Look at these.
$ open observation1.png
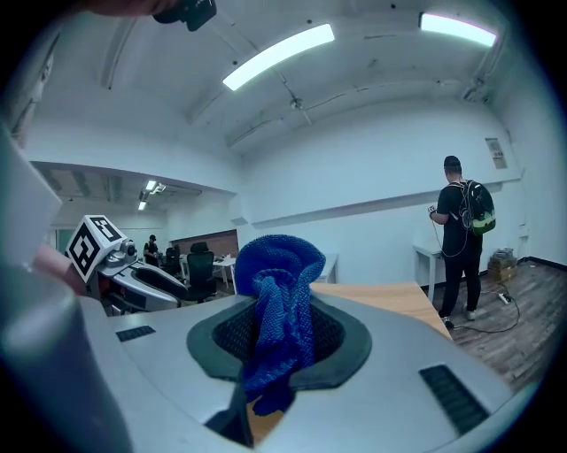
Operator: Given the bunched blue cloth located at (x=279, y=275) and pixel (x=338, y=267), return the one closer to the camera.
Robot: The bunched blue cloth located at (x=279, y=275)
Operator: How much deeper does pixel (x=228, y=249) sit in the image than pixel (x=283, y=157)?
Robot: 3.0 feet
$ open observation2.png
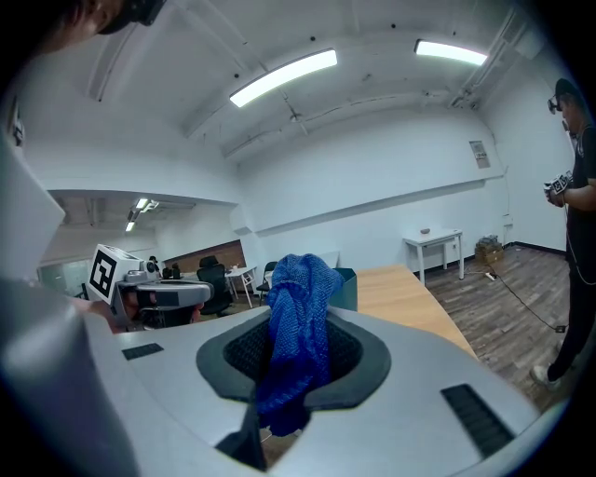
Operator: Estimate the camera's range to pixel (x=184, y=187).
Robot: 5.9 feet
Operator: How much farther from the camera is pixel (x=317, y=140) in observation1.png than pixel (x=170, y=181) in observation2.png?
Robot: 1.8 feet
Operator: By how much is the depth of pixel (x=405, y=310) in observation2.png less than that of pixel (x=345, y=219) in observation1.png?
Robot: 4.8 feet
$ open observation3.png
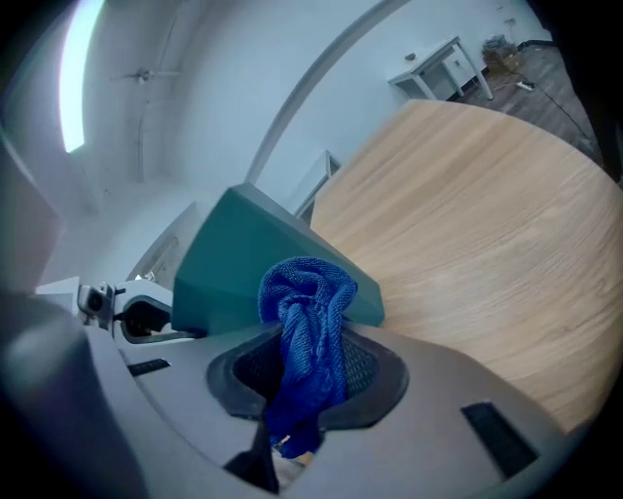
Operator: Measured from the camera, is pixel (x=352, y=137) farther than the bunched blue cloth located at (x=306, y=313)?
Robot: Yes
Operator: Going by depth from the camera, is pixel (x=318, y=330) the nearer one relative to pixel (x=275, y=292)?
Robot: Yes
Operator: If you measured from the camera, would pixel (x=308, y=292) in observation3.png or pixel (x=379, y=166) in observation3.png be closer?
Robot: Pixel (x=308, y=292) in observation3.png
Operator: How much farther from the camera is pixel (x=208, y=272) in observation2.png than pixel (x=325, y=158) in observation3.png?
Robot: 2.9 feet
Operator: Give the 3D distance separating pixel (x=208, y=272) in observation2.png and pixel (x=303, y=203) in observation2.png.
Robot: 7.3 feet
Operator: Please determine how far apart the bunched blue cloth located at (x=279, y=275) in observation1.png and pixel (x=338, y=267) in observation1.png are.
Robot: 7.6 feet
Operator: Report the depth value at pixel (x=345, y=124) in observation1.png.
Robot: 6.1 feet
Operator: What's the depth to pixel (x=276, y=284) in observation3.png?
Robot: 0.3 feet
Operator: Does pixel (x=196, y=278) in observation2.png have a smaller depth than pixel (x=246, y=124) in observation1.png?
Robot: No
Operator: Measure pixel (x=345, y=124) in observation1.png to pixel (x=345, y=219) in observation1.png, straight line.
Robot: 5.5 feet
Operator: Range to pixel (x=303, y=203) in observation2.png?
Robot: 8.8 feet
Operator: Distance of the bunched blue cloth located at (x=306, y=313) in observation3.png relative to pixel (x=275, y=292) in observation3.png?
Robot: 0.1 feet
